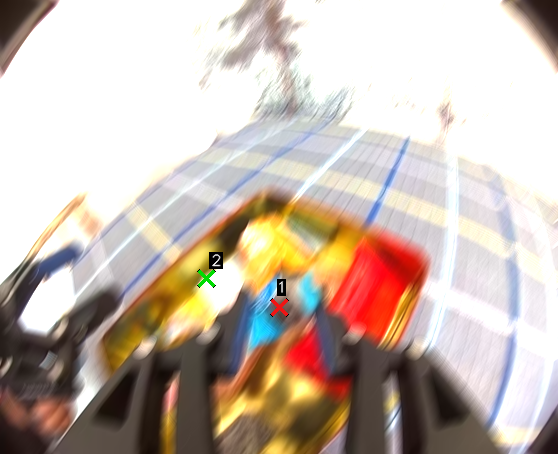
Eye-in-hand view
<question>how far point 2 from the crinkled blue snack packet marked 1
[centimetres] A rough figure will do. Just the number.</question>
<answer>12</answer>
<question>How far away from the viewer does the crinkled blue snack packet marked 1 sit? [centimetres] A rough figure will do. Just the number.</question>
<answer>10</answer>
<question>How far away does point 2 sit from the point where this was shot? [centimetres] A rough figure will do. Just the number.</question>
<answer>20</answer>
